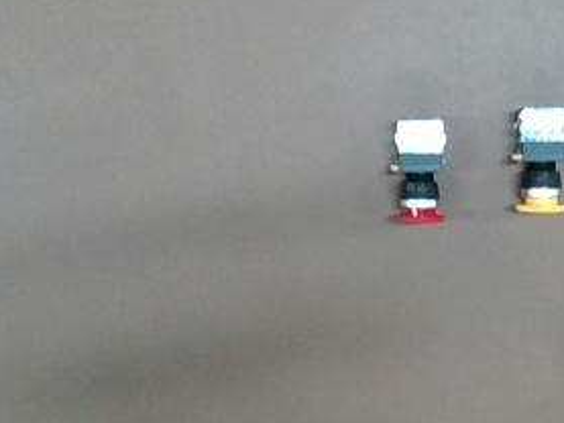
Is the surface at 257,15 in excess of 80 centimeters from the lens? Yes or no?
no
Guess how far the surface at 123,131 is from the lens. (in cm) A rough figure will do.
63 centimeters
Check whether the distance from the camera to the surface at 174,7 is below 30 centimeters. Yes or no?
no
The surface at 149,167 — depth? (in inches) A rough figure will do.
25 inches
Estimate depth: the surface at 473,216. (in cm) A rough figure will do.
59 centimeters
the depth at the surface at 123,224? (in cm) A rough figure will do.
64 centimeters
